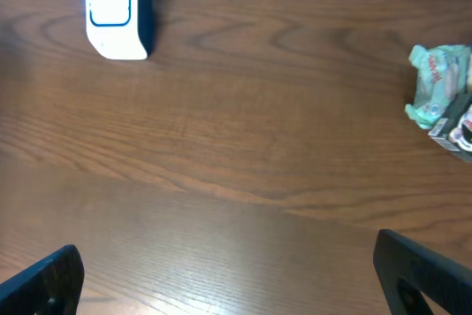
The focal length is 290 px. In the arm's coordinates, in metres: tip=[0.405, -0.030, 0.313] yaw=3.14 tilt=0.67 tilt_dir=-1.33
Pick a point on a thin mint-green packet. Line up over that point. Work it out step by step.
Thin mint-green packet: pixel (440, 62)
Where the gripper would land: (262, 230)
Gap right in the image ≈ 0.233 m
Gap up in the image ≈ 0.210 m
Image right, in the arm's axes = (cos(yaw), sin(yaw)) = (cos(3.14), sin(3.14)) = (-1.000, 0.002)
Image up, in the arm's axes = (-sin(yaw), cos(yaw)) = (-0.002, -1.000)
Move = gap right × image right + gap up × image up = 0.233 × (-1.000, 0.002) + 0.210 × (-0.002, -1.000) = (-0.233, -0.210) m
New position = tip + move = (0.405, -0.030) + (-0.233, -0.210) = (0.172, -0.240) m
Distance to move = √((-0.233)² + (-0.210)²) = 0.314 m
Lined up already (within 0.02 m)? 0.314 ≥ 0.02, so no
